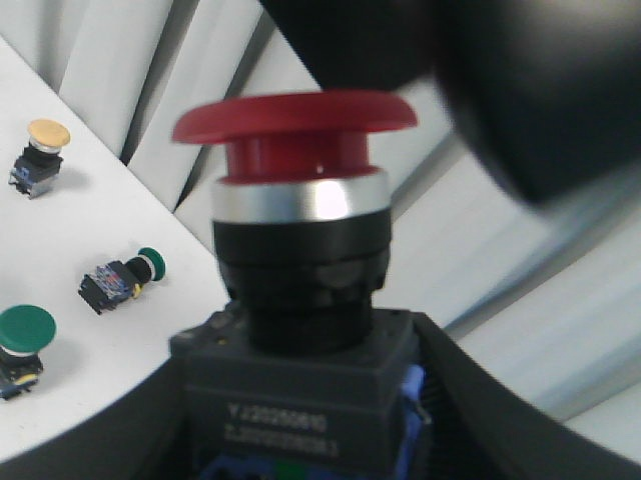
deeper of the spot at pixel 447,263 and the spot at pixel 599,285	the spot at pixel 447,263
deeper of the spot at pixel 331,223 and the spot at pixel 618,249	the spot at pixel 618,249
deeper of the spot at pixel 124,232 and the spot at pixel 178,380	the spot at pixel 124,232
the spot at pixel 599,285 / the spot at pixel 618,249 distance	3.1 cm
